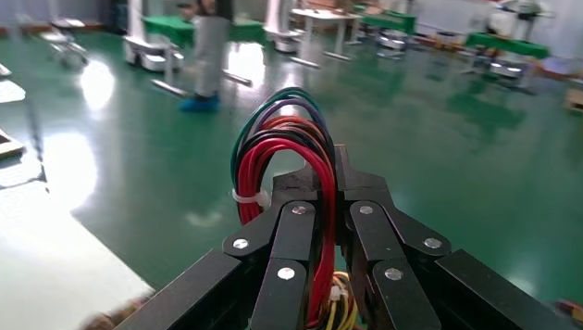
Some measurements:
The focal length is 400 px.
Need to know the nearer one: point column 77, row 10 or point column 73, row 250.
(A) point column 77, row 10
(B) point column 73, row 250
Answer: (B) point column 73, row 250
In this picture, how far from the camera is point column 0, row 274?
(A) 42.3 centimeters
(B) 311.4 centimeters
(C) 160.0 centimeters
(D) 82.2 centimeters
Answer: (D) 82.2 centimeters
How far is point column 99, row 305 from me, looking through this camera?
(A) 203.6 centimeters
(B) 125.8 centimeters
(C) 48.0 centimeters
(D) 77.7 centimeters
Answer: (D) 77.7 centimeters
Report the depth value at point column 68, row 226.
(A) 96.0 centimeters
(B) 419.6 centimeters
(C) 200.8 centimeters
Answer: (A) 96.0 centimeters
